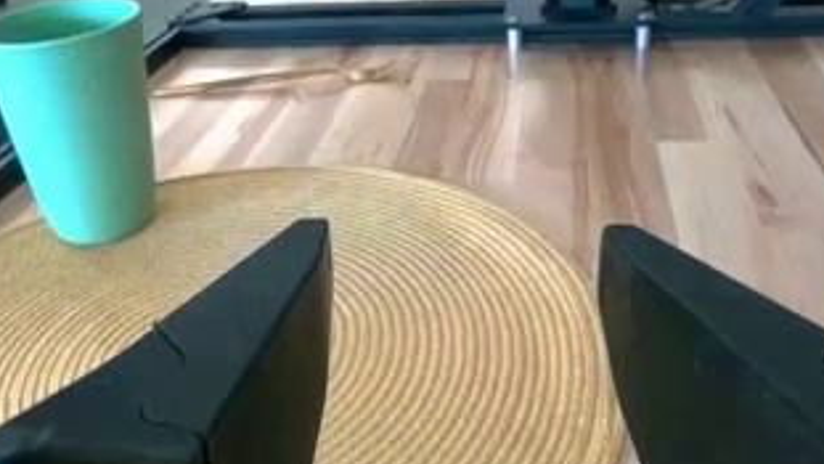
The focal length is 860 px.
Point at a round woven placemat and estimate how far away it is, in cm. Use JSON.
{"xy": [470, 430], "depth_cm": 32.4}
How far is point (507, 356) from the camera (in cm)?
36.2
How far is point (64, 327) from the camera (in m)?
0.404
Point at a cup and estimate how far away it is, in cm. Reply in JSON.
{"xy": [59, 49], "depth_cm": 41.6}
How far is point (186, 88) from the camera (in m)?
0.709
